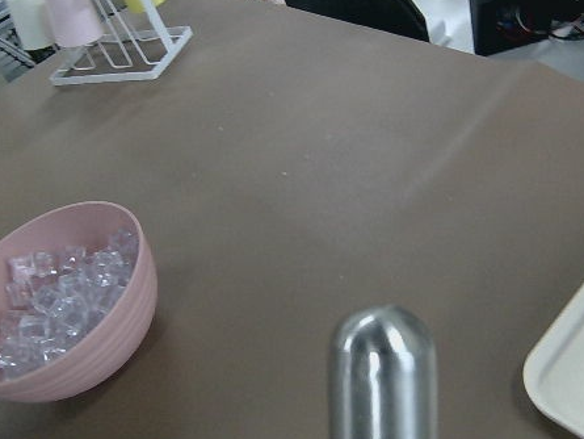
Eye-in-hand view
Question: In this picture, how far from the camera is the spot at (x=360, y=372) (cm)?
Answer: Around 10.7 centimeters.

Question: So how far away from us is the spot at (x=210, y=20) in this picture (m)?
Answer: Around 1.046 meters.

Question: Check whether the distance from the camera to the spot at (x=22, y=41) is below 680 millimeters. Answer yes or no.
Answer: No.

